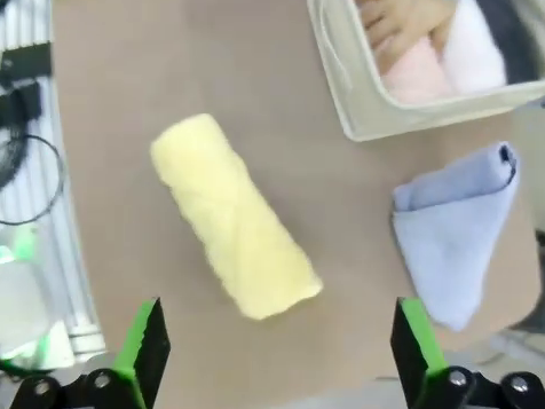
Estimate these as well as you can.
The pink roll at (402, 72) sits 0.420m from the camera.
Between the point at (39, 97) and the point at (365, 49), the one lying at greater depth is the point at (39, 97).
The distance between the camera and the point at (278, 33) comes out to 0.494m.
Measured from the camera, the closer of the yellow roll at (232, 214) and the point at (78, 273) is the yellow roll at (232, 214).
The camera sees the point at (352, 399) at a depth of 1.393m.
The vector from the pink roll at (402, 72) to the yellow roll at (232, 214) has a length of 0.236m.
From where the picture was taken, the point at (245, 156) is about 0.486m away.
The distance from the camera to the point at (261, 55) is 0.491m.
